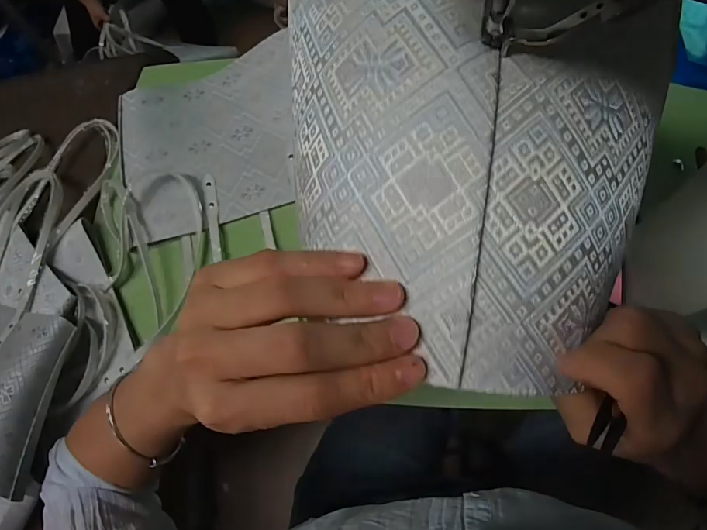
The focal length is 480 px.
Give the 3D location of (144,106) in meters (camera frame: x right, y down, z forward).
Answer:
(-0.359, -0.258, 0.720)

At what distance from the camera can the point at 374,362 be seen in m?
0.183

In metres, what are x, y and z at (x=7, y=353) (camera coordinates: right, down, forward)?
(-0.512, 0.132, 0.555)

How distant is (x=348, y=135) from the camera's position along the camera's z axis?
207 millimetres

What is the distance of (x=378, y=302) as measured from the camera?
189mm

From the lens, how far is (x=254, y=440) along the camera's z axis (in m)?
1.441

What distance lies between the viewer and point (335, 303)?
18.6 cm

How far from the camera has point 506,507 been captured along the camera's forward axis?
1.133 ft

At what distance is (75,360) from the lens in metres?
0.616

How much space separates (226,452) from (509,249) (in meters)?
1.429

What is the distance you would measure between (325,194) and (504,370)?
10.9 cm

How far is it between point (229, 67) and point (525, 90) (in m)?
0.695

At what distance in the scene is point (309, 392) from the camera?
0.584ft

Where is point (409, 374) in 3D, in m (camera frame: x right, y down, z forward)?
(0.022, 0.044, 0.187)

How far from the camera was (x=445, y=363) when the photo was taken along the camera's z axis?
0.191 meters
